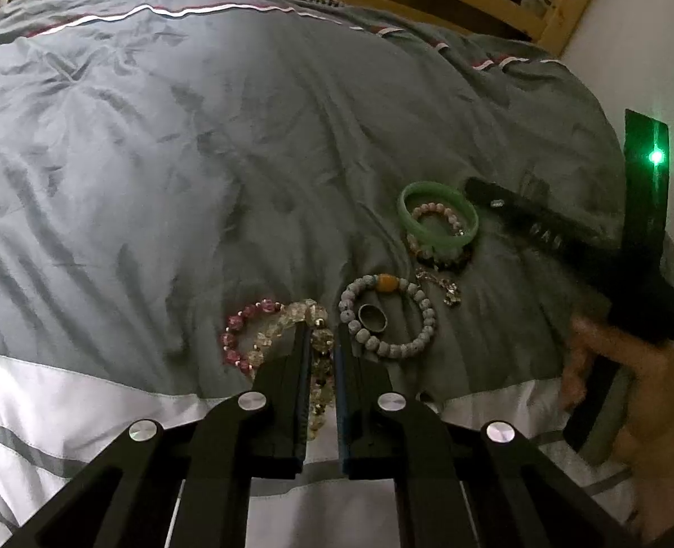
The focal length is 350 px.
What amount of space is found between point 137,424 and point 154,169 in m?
0.20

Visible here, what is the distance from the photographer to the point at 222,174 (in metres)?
0.23

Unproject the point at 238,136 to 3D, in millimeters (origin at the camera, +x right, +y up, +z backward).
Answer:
(-81, 113, -262)

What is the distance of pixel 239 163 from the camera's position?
0.799 feet

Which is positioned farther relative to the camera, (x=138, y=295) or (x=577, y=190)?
(x=577, y=190)

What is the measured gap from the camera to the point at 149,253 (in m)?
0.18

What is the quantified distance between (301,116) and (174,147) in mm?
130

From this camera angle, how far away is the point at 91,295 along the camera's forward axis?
153mm

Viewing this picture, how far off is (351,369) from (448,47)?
0.56m

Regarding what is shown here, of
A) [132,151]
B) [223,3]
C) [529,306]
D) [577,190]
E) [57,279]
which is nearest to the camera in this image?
[57,279]

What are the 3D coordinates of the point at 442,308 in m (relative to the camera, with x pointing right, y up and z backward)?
(0.076, -0.025, -0.242)

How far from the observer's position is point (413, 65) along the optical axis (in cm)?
40.2

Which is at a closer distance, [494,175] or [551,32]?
[494,175]

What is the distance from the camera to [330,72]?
13.83 inches

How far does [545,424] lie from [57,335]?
311 millimetres

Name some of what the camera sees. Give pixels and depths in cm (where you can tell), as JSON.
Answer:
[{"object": "grey bed quilt", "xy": [214, 116], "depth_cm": 26.7}, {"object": "clear-and-pink beaded bracelet", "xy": [266, 330]}]

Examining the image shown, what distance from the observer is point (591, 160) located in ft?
1.09

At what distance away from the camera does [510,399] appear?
213mm
